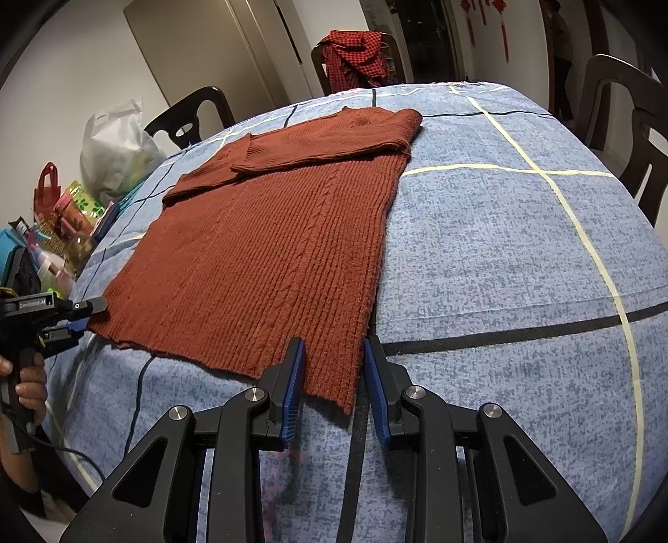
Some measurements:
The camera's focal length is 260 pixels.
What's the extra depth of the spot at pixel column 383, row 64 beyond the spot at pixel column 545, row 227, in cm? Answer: Close to 68.3 centimetres.
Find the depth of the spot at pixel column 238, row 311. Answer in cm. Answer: Close to 15.5 centimetres.
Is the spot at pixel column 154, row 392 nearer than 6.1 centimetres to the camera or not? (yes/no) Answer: no
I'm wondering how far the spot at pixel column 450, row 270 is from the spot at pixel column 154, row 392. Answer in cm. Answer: Approximately 21.2 centimetres.
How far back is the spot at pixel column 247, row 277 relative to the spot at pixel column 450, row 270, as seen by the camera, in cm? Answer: My estimate is 3.5 centimetres.
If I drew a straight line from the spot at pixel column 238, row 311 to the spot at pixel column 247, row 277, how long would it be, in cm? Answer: The distance is about 2.7 centimetres.
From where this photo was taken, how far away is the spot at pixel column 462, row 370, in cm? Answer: Its depth is about 10.2 centimetres.
